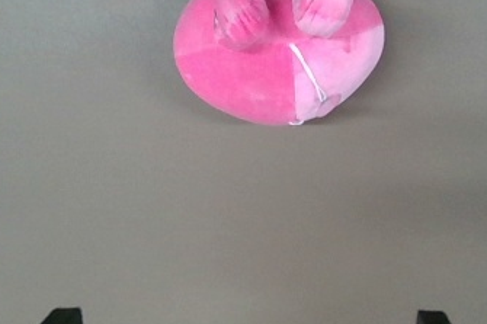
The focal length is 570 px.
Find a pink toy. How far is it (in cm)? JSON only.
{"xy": [278, 41], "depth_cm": 44.9}
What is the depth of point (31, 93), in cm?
60.7
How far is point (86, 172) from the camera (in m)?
0.619
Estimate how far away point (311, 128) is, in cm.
60.6
